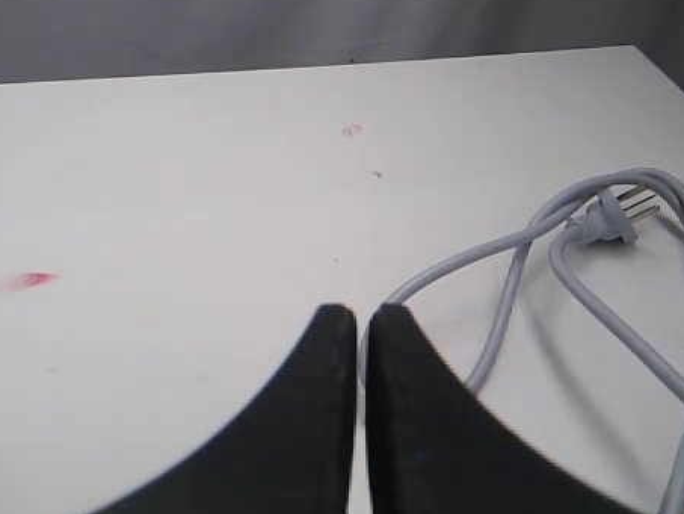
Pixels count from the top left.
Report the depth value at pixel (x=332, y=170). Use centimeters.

The camera is 52.4 cm from pixel (x=332, y=170).

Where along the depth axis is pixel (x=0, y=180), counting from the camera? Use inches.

I'd say 20.8 in.

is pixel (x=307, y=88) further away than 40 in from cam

no

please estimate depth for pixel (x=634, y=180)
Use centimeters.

It's 43.4 cm away.

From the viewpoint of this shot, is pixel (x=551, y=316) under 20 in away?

yes

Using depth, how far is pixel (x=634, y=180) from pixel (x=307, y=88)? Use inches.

About 11.8 in, straight-line.

